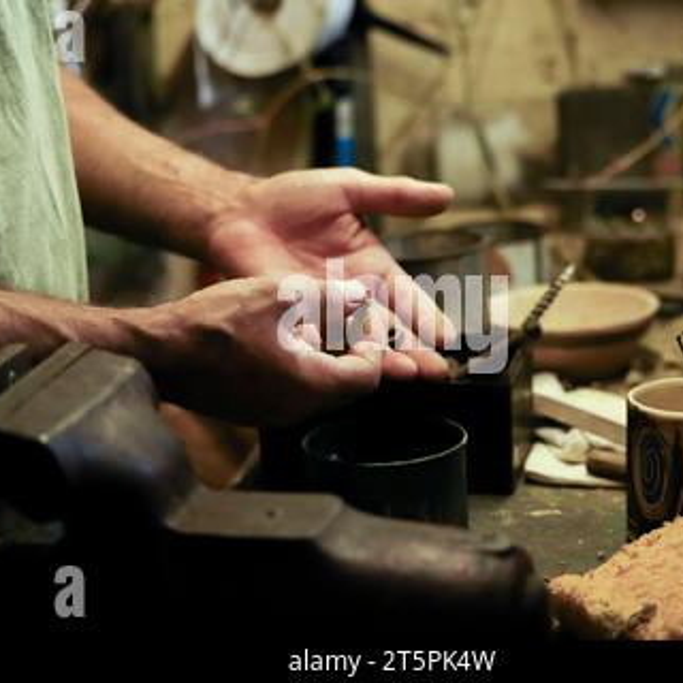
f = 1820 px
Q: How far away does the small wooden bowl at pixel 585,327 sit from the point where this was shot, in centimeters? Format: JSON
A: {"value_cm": 138.8}
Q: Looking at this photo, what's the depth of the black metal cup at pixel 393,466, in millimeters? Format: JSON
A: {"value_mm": 1045}
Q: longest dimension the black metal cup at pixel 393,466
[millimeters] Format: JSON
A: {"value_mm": 96}
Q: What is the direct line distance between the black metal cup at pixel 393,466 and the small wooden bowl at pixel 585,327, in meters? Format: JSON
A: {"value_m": 0.382}
